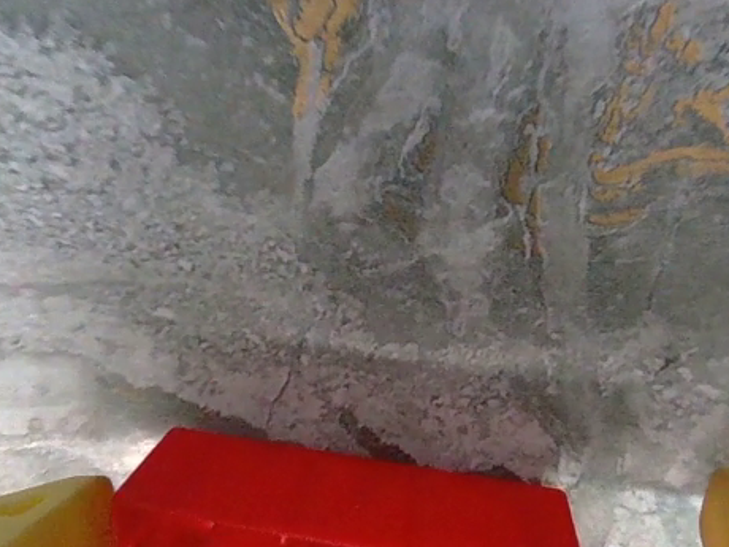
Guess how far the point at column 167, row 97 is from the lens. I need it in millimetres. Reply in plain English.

The point at column 167, row 97 sits 91 mm from the camera.

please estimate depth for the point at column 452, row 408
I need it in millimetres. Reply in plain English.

From the lens, the point at column 452, row 408 is about 98 mm away.

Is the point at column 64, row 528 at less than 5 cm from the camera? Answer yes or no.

No.

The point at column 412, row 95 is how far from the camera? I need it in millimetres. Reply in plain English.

In this image, the depth of the point at column 412, row 95 is roughly 86 mm.

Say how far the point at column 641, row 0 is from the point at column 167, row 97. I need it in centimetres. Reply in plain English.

Going straight from the point at column 641, row 0 to the point at column 167, row 97 covers 6.7 cm.

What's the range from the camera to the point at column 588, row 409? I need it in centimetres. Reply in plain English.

The estimated depth of the point at column 588, row 409 from the camera is 9.5 cm.

